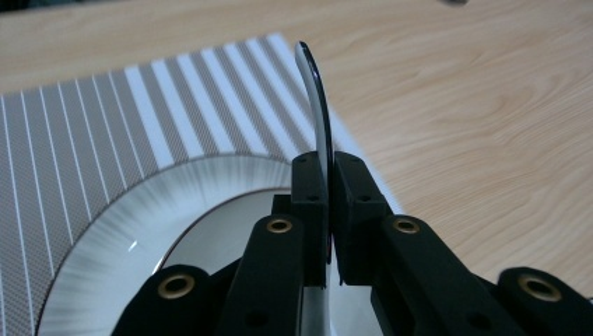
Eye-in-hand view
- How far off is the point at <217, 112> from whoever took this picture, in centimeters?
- approximately 25.5 cm
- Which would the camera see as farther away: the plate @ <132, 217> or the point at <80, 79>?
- the point at <80, 79>
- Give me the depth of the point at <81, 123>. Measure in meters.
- approximately 0.234 m
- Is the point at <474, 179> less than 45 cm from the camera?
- yes
